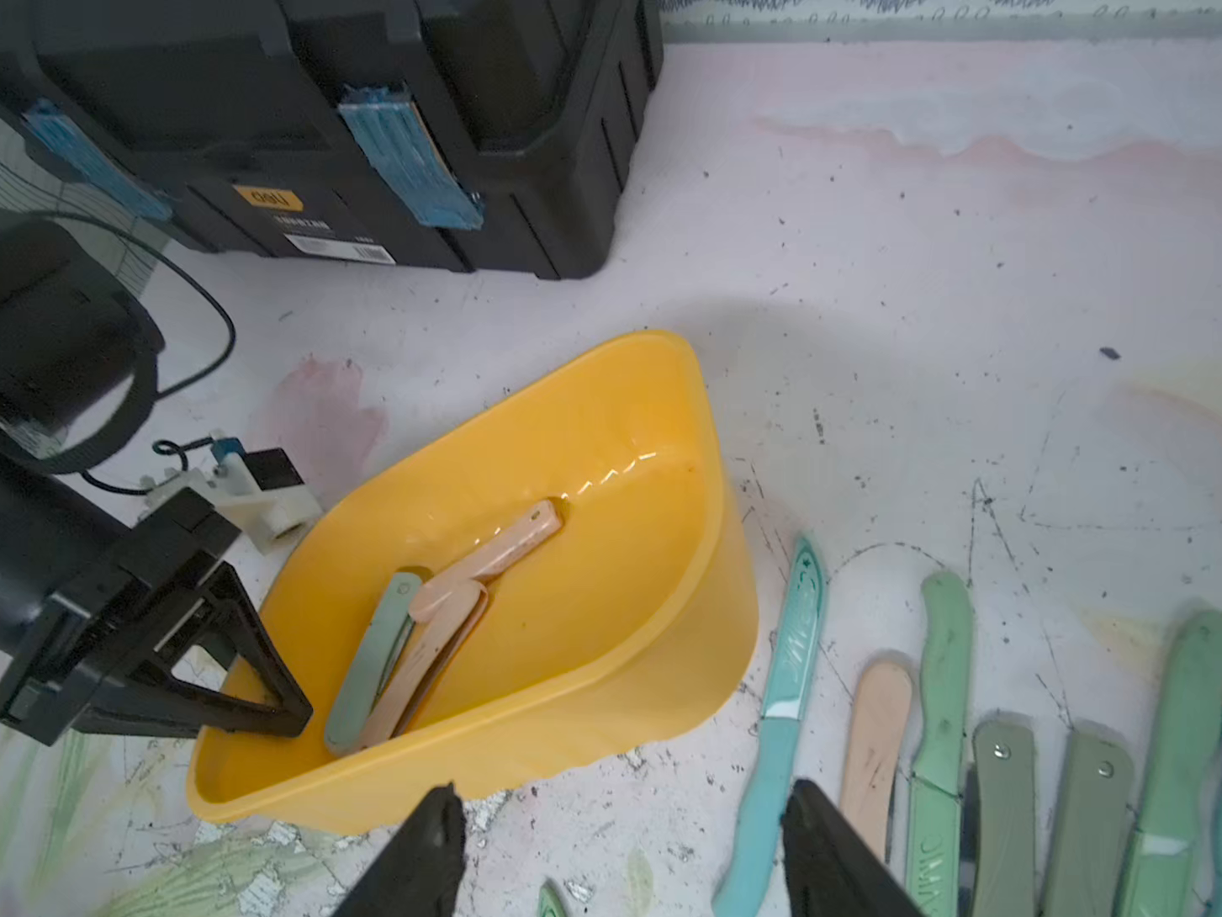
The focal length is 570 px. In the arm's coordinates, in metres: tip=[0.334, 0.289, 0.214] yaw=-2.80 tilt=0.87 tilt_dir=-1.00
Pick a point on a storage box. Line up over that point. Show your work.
Storage box: at (645, 691)
Spot straight below the gripper: (717, 765)
Error right in the image ≈ -0.013 m
Error up in the image ≈ 0.024 m
Image right, in the arm's axes = (cos(yaw), sin(yaw)) = (cos(-2.80), sin(-2.80)) = (-0.942, -0.335)
Image up, in the arm's axes = (-sin(yaw), cos(yaw)) = (0.335, -0.942)
Move = error right × image right + error up × image up = -0.013 × (-0.942, -0.335) + 0.024 × (0.335, -0.942) = (0.020, -0.018) m
Goal = tip + move = (0.334, 0.289) + (0.020, -0.018) = (0.354, 0.271) m
Length of the move = √(0.020² + (-0.018)²) = 0.027 m
Lined up already (within 0.02 m)? 0.027 ≥ 0.02, so no
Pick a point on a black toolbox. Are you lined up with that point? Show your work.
Black toolbox: at (303, 131)
Spot straight below the gripper: (717, 765)
Error right in the image ≈ -0.190 m
Error up in the image ≈ 0.286 m
Image right, in the arm's axes = (cos(yaw), sin(yaw)) = (cos(-2.80), sin(-2.80)) = (-0.942, -0.335)
Image up, in the arm's axes = (-sin(yaw), cos(yaw)) = (0.335, -0.942)
Move = error right × image right + error up × image up = -0.190 × (-0.942, -0.335) + 0.286 × (0.335, -0.942) = (0.275, -0.206) m
Goal = tip + move = (0.334, 0.289) + (0.275, -0.206) = (0.609, 0.083) m
Length of the move = √(0.275² + (-0.206)²) = 0.344 m
Lined up (within 0.02 m)? 0.344 ≥ 0.02, so no
